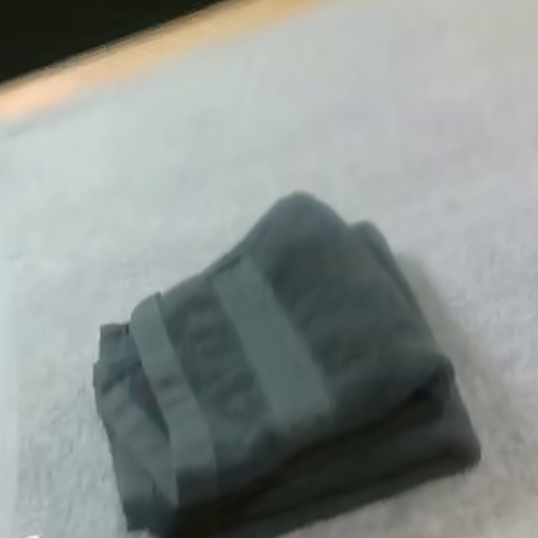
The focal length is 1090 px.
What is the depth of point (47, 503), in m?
0.51
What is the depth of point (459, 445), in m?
0.47
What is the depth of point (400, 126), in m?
0.63
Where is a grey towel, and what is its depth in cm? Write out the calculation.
Position in the image: (278, 395)
Edges: (106, 429), (422, 316)
Apparent span = sqrt((422 - 106)^2 + (429 - 316)^2) = 336 px
Real span ≈ 15.6 cm
Distance from the camera = focal length * real span / apparent span = 1090 * 15.6 / 336 = 50.6 cm
